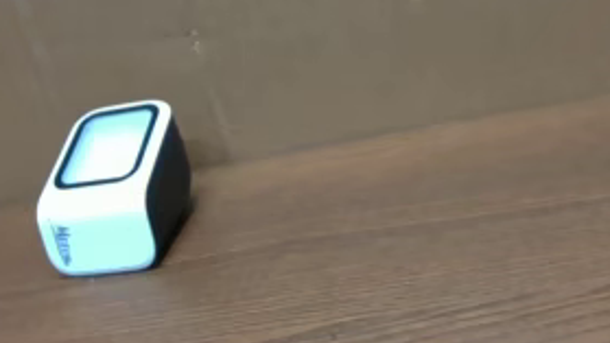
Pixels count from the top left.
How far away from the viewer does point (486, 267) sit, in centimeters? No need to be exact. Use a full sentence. Along the camera's viewing axis, point (486, 267) is 43 centimeters out.
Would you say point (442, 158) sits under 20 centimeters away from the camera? no
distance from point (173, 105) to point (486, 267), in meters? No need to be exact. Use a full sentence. The distance of point (173, 105) from point (486, 267) is about 0.34 meters.
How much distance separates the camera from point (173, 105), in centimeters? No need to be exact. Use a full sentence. In this image, the depth of point (173, 105) is roughly 65 centimeters.
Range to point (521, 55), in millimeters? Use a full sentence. Relative to the camera, point (521, 55) sits at a depth of 600 millimeters.
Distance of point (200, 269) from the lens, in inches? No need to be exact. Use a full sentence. Relative to the camera, point (200, 269) sits at a depth of 20 inches.
